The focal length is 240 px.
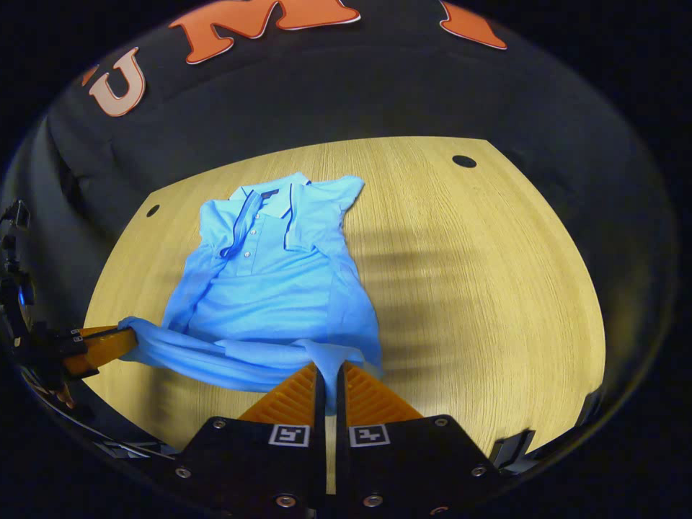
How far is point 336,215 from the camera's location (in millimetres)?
323

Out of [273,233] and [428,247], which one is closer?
[428,247]

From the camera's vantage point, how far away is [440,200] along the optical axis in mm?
343

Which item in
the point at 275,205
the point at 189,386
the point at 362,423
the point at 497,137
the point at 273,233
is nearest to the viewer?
the point at 362,423

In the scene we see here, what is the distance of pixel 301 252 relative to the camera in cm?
30.7

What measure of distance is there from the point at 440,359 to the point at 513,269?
0.167m

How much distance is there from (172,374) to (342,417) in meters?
0.291

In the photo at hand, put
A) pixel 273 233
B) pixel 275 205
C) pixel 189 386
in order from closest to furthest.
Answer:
pixel 189 386 < pixel 273 233 < pixel 275 205

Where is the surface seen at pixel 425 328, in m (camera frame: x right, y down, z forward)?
(0.088, 0.083, 0.230)

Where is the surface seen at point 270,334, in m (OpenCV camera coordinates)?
(-0.086, 0.098, 0.244)

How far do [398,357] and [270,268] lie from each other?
0.204m

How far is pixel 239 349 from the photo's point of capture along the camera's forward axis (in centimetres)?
16.6

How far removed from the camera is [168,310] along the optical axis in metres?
0.263

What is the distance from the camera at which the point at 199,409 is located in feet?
0.608

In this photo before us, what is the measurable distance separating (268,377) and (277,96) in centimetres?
55.3

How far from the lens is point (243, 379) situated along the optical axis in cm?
14.9

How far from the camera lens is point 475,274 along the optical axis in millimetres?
257

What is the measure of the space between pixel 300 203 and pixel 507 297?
1.133 ft

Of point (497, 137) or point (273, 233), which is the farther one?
point (497, 137)

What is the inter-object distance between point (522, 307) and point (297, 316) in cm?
27.7

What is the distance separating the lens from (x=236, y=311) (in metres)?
0.263

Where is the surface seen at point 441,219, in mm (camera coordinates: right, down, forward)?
(142, -67, 319)

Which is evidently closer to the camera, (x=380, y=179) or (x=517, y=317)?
(x=517, y=317)
